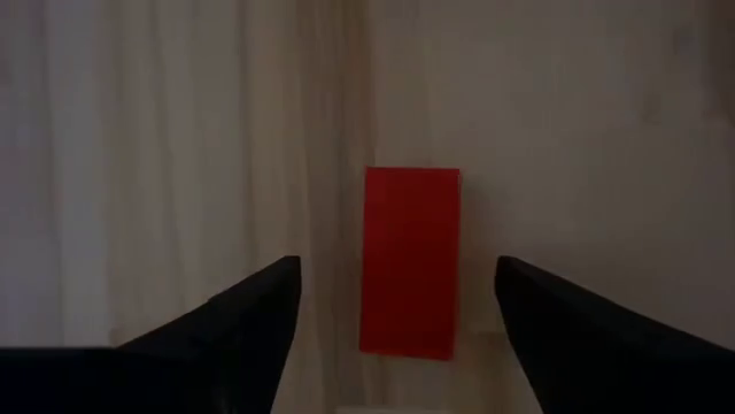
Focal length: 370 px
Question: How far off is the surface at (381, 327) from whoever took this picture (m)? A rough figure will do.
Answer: Roughly 0.11 m from the viewpoint.

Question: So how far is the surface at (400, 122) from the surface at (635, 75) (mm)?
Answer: 78 mm or so.

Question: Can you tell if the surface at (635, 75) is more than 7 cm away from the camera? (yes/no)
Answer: yes

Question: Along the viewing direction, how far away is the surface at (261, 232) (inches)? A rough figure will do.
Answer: Looks like 6 in.

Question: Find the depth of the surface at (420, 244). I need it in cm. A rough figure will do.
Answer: It's 11 cm away.

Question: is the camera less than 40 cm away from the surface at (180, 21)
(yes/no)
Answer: yes

